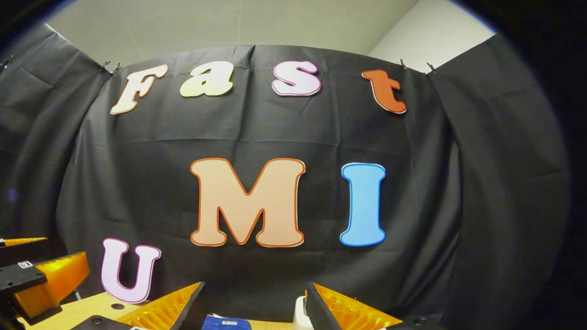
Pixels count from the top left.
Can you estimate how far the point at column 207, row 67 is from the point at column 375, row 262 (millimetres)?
Measured point to point, the point at column 375, row 262 and the point at column 207, row 67 are 1233 mm apart.
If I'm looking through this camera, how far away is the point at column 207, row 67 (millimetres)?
The point at column 207, row 67 is at a depth of 900 mm.
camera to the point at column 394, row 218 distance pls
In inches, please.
The point at column 394, row 218 is at a depth of 26.1 in.
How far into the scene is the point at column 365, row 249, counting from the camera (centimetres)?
The range from the camera to the point at column 365, row 249 is 63.7 cm.
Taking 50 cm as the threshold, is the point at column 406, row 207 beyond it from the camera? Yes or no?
Yes.
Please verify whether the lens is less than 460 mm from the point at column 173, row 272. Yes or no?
No.
